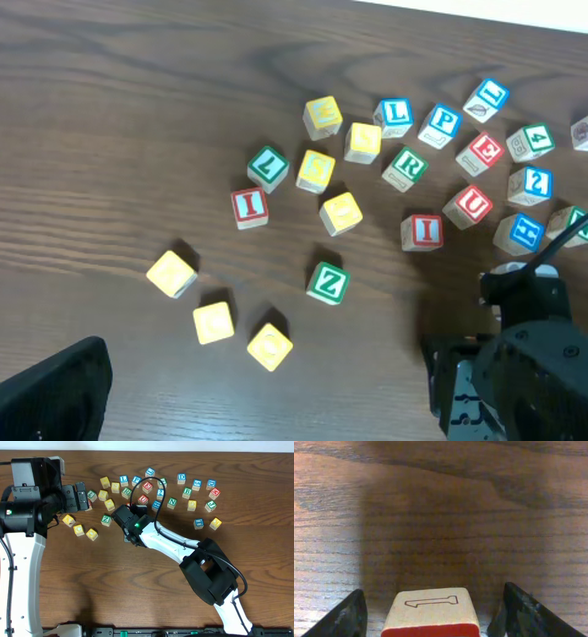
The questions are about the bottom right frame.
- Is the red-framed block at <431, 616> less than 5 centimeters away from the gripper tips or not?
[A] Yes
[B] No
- [A] Yes
